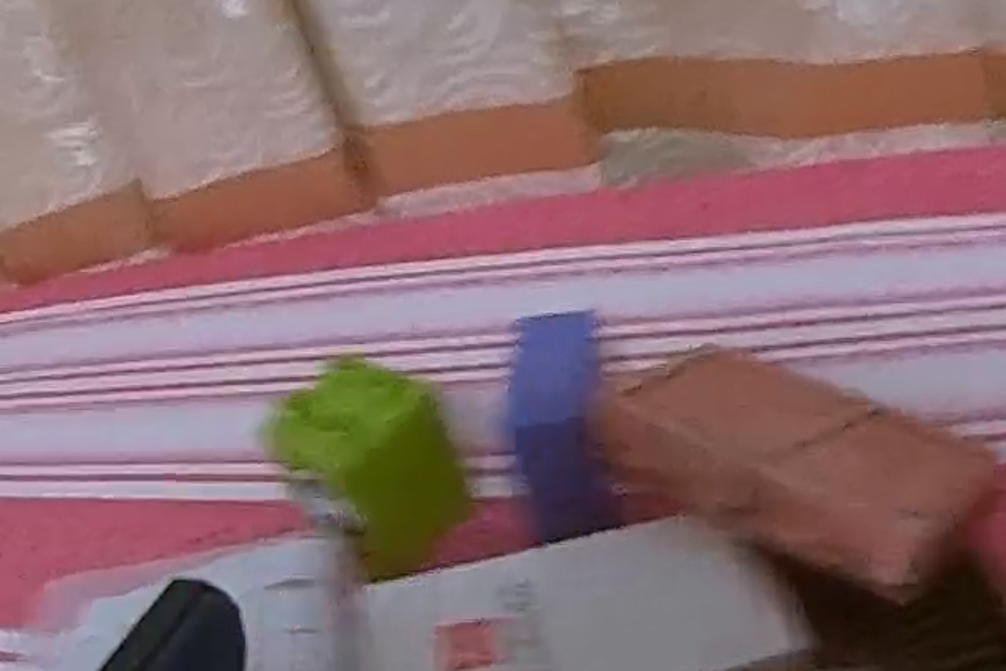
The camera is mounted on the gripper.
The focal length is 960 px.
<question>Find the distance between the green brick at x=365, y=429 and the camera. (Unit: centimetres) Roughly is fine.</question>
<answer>It's about 20 cm away.</answer>
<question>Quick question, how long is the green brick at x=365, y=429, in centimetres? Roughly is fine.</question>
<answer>5 cm.</answer>
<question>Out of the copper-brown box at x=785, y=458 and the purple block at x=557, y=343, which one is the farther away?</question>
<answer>The purple block is farther.</answer>
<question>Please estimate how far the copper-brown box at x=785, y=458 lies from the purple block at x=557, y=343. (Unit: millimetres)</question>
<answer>It comes to 67 mm.</answer>
